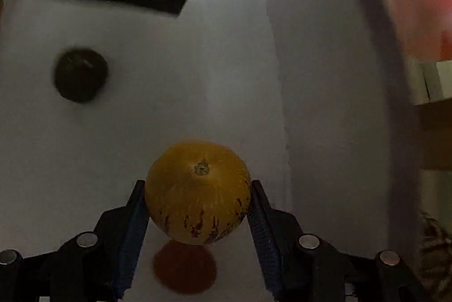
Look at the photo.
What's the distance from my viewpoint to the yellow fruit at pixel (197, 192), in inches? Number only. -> 3.8
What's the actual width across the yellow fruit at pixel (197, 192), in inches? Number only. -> 1.6
